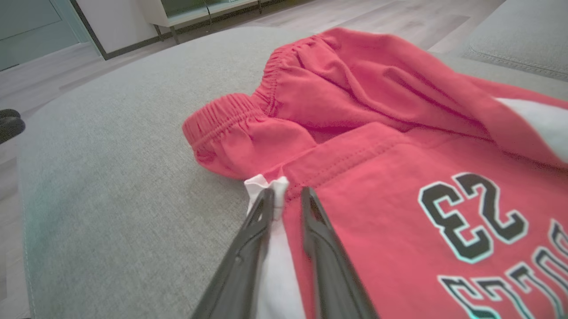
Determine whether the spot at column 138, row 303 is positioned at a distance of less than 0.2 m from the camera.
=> Yes.
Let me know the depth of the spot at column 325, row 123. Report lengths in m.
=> 0.134
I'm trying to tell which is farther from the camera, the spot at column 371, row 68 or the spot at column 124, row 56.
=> spot at column 124, row 56
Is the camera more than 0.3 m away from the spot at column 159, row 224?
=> No.
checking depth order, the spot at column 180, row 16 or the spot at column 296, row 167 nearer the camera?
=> spot at column 296, row 167
